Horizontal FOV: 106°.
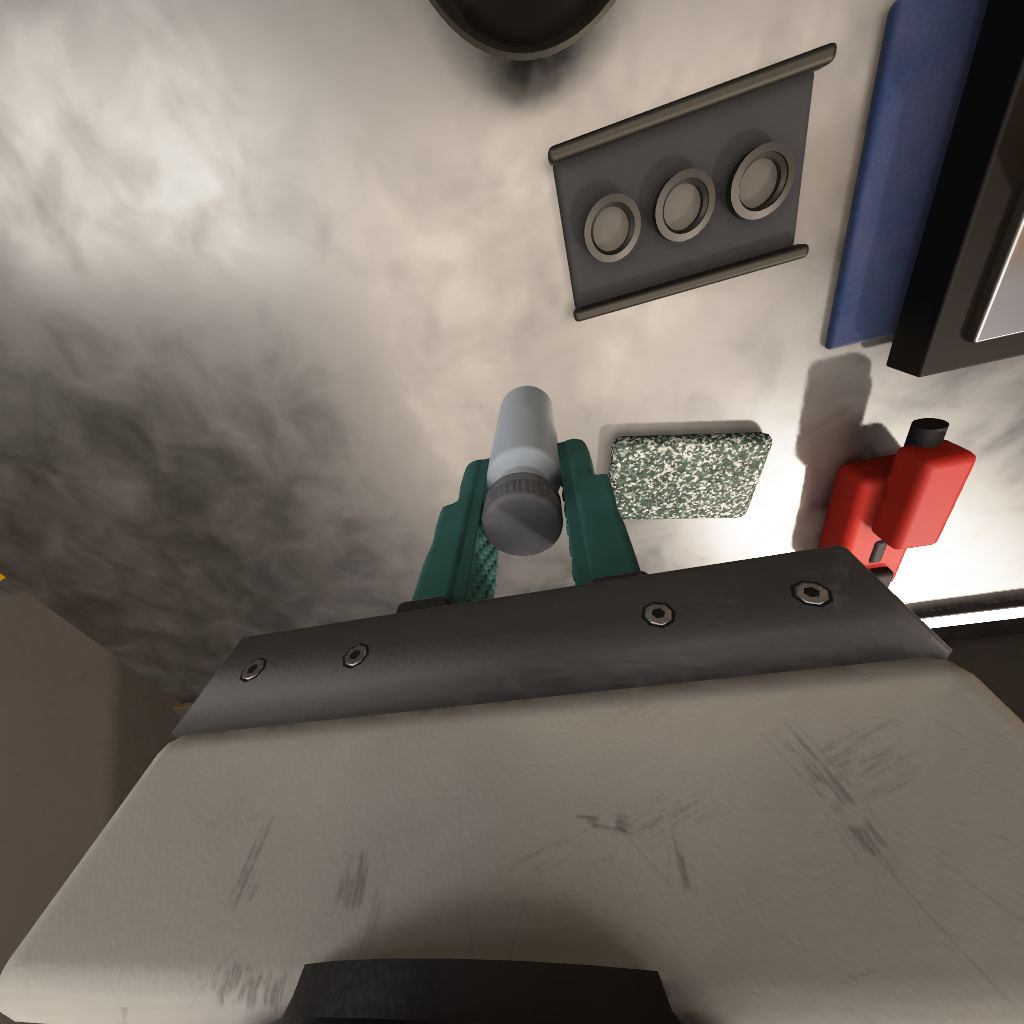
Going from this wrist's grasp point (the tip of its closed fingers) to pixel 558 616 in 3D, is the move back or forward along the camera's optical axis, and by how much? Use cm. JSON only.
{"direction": "back", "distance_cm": 9.0}

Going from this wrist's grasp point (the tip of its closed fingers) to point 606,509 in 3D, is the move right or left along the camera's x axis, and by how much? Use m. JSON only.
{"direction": "right", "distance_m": 0.018}

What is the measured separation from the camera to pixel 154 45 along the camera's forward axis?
22.3 centimetres

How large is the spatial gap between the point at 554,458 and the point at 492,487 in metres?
0.026

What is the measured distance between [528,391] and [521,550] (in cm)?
8.3

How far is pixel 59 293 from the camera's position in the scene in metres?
0.301

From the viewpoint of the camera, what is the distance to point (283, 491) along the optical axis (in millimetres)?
401

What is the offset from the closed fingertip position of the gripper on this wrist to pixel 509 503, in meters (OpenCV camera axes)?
(-0.007, 0.013, -0.045)

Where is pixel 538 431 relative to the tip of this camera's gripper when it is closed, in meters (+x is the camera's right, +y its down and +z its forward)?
(0.003, -0.013, -0.015)

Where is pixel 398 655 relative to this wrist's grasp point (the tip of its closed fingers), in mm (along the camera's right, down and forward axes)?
(-26, 40, -88)

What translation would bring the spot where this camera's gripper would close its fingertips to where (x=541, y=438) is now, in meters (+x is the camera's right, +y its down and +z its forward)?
(0.003, -0.010, -0.019)

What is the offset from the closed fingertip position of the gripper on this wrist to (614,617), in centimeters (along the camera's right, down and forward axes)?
(0.9, 3.2, -9.3)

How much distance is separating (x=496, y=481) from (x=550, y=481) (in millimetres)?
20

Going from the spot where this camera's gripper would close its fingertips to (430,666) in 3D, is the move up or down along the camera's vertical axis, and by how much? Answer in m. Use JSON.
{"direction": "down", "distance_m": 0.040}

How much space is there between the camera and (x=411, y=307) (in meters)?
0.298

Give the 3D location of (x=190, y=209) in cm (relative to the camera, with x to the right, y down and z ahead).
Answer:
(-22.4, -21.0, 26.7)

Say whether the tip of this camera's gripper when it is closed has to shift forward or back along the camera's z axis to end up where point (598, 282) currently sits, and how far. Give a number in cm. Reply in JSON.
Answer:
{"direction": "forward", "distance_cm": 12.4}

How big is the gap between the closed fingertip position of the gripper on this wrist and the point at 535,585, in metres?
0.335

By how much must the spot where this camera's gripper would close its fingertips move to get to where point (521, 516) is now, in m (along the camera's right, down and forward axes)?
(-0.004, 0.017, -0.042)

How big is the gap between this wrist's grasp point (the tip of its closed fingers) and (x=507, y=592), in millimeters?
346
